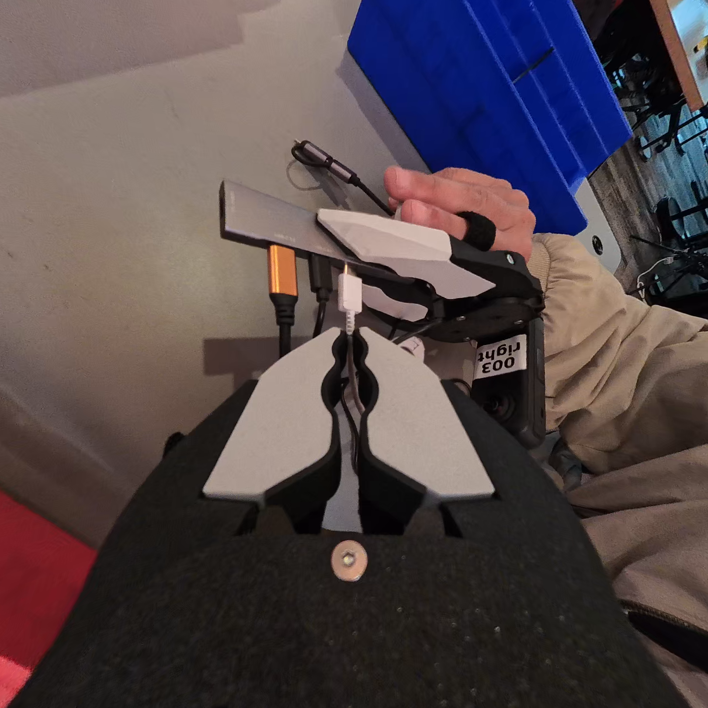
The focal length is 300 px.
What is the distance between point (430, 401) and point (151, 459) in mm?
173

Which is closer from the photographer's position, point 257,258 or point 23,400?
point 23,400

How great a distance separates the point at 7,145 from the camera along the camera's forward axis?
0.531 feet

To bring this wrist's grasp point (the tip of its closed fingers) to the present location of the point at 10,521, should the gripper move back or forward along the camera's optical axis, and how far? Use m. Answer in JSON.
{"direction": "back", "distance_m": 0.018}

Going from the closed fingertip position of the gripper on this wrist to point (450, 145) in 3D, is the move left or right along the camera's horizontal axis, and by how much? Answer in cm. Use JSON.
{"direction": "right", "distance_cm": 9.7}

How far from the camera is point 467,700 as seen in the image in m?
0.036

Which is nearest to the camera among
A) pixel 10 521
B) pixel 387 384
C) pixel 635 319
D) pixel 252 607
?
pixel 252 607

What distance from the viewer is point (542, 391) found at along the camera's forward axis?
19.2cm

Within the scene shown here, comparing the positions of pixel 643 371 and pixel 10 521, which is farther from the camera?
pixel 643 371

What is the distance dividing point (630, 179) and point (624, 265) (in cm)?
93.5

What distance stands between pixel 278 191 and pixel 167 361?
154 millimetres

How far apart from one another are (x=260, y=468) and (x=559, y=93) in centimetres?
52.5

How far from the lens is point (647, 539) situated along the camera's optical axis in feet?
1.005

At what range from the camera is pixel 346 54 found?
0.948 feet

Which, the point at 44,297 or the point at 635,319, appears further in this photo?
the point at 635,319

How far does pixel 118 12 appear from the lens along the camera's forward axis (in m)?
0.197

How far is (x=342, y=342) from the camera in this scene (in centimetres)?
11.7

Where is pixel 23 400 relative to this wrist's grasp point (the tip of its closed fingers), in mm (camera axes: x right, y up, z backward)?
(-168, -34, -9)

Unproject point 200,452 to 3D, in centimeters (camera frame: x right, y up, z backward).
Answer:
(-3.7, -2.4, -7.1)

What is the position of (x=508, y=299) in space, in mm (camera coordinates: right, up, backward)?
(92, 32, -177)

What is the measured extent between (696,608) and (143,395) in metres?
0.471

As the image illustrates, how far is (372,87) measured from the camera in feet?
0.988

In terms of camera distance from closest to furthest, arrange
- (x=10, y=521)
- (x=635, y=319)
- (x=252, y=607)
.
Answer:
1. (x=252, y=607)
2. (x=10, y=521)
3. (x=635, y=319)

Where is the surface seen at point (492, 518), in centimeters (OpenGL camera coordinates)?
(2.7, -3.2, -5.9)

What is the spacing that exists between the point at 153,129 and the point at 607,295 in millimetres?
401

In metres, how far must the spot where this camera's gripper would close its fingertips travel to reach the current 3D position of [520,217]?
0.137

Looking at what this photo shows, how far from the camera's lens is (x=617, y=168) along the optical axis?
2.396 m
